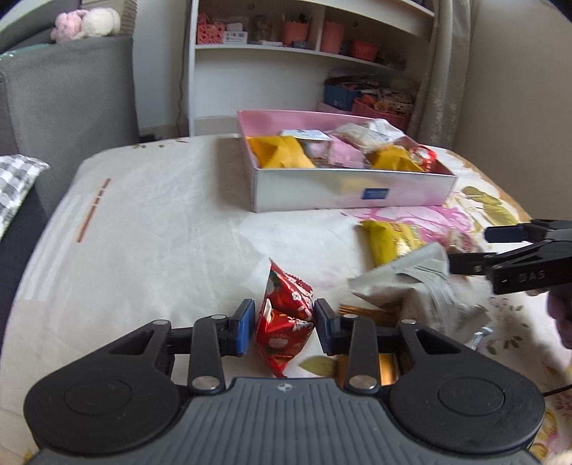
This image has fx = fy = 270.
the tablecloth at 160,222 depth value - 23 centimeters.
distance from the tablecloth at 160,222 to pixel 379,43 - 133 centimeters.
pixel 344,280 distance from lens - 20 centimeters.
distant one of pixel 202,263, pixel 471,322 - Pixel 202,263.
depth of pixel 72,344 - 13 centimeters.
